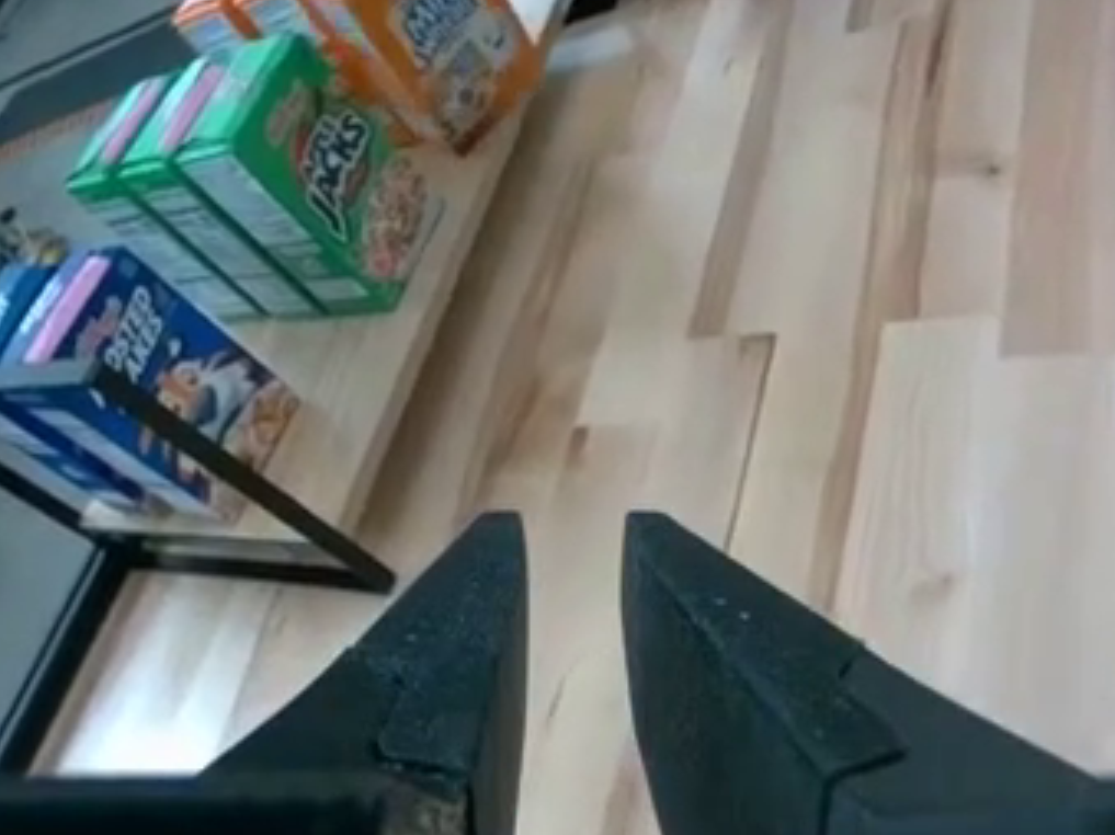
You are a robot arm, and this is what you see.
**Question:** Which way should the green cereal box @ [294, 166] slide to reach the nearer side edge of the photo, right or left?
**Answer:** left

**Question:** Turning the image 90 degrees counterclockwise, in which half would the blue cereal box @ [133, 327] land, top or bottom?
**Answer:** bottom

